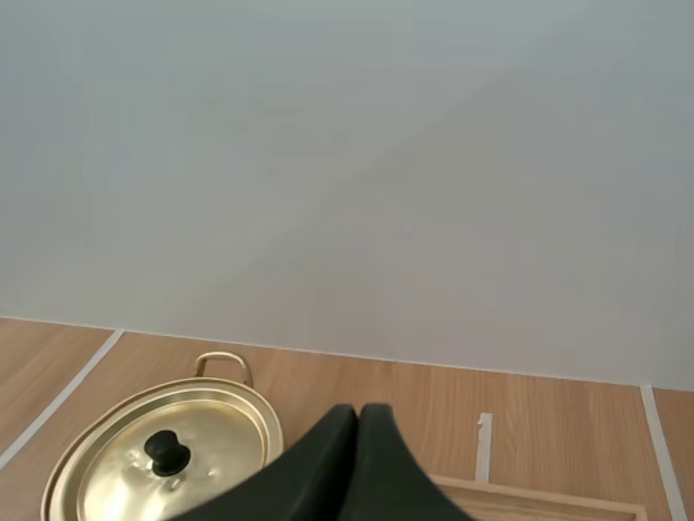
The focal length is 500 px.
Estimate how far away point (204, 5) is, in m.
0.36
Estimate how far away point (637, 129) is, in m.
0.37
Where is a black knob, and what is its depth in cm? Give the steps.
Position in the image: (171, 457)
Endpoints: (150, 437), (180, 469)
Size in pixels = sqrt((180 - 150)^2 + (469 - 437)^2) = 44 px
True size: about 3.3 cm
Depth = focal length * true size / size in pixels = 500 * 3.3 / 44 = 37.5 cm
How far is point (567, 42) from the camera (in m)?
0.34
